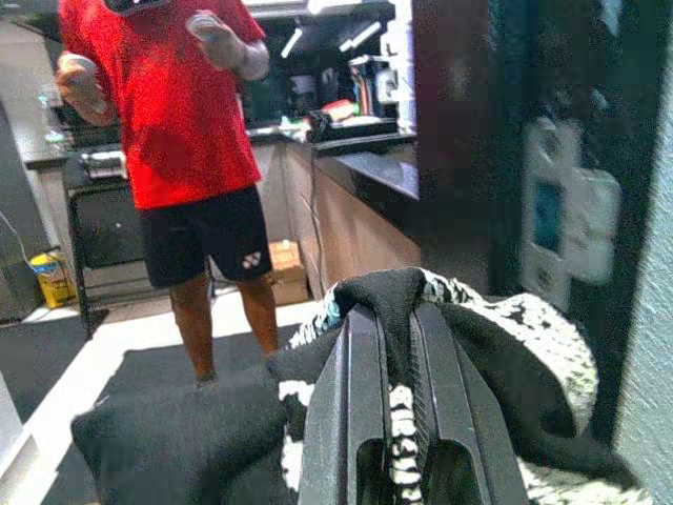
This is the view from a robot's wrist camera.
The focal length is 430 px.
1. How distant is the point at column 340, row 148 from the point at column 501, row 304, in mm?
Roughly 797 mm.
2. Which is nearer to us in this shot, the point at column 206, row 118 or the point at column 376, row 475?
The point at column 376, row 475.
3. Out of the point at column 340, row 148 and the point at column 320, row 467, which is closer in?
The point at column 320, row 467.
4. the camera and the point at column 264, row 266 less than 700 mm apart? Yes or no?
No.
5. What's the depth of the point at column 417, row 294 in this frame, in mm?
Roughly 108 mm.
